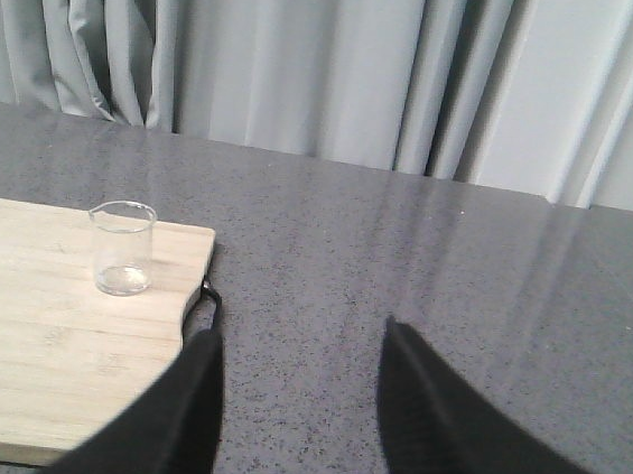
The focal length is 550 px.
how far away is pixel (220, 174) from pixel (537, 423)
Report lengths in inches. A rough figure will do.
19
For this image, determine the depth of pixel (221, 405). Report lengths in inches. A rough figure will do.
4
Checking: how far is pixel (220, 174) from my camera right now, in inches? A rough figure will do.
28
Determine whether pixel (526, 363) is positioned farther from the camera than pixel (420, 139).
No
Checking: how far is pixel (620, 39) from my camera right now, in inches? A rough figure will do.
29
